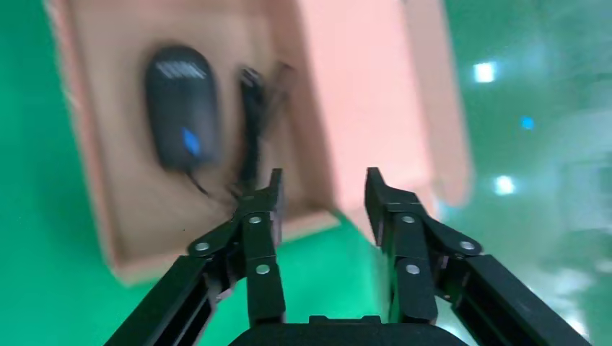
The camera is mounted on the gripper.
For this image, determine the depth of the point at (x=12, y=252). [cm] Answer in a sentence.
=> Measured from the camera, the point at (x=12, y=252) is 21.8 cm away.
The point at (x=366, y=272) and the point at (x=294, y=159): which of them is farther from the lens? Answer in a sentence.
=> Seen from the camera, of the point at (x=366, y=272) and the point at (x=294, y=159) the further one is the point at (x=366, y=272).
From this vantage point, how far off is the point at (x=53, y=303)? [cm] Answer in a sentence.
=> By my estimate, the point at (x=53, y=303) is 22.8 cm from the camera.
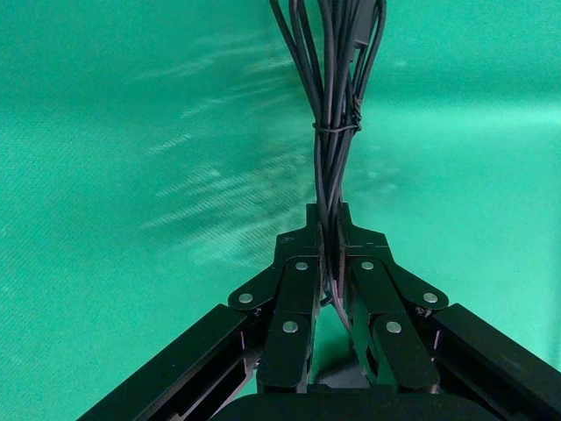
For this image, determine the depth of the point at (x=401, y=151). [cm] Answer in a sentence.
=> Measured from the camera, the point at (x=401, y=151) is 18.9 cm away.
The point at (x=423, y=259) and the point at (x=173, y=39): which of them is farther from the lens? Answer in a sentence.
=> Seen from the camera, of the point at (x=423, y=259) and the point at (x=173, y=39) the further one is the point at (x=423, y=259).
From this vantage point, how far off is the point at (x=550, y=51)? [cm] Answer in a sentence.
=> By my estimate, the point at (x=550, y=51) is 17.9 cm from the camera.
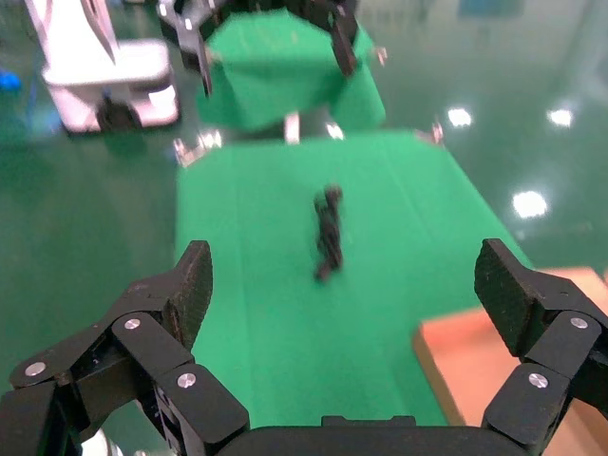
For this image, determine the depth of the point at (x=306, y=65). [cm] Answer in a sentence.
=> Measured from the camera, the point at (x=306, y=65) is 115.0 cm away.
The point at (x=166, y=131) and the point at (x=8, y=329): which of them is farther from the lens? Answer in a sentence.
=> Seen from the camera, of the point at (x=166, y=131) and the point at (x=8, y=329) the further one is the point at (x=166, y=131).
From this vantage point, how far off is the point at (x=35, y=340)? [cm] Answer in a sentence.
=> By my estimate, the point at (x=35, y=340) is 106.7 cm from the camera.
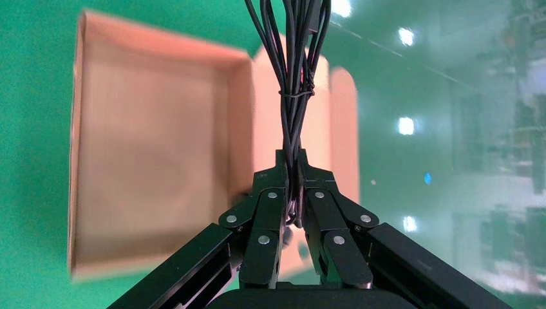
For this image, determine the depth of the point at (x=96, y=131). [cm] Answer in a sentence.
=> Measured from the camera, the point at (x=96, y=131) is 27.4 cm away.
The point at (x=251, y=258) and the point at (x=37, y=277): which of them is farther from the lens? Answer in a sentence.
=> Seen from the camera, of the point at (x=251, y=258) and the point at (x=37, y=277) the further one is the point at (x=37, y=277).
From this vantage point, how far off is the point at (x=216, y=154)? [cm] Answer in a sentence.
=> By my estimate, the point at (x=216, y=154) is 33.8 cm from the camera.
